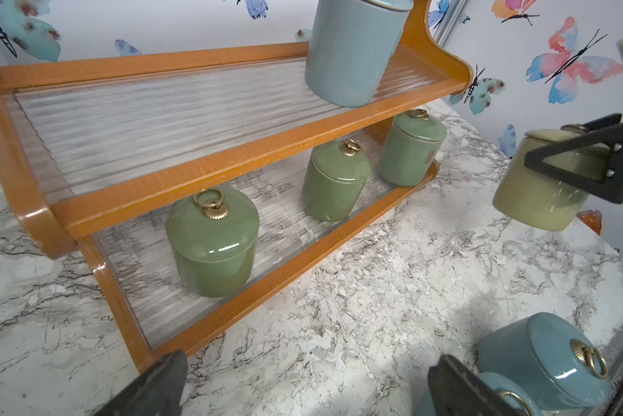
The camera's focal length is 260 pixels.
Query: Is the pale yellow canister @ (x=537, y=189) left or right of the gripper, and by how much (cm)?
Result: 24.8 centimetres to the right
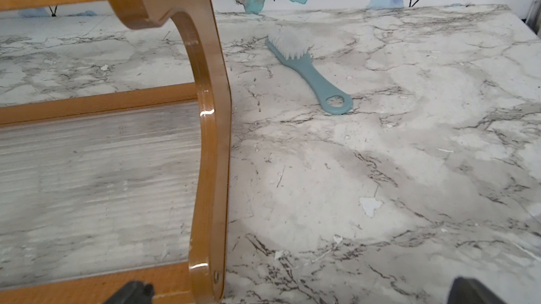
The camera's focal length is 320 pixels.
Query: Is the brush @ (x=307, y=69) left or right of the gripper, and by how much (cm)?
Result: 1.3 centimetres to the right
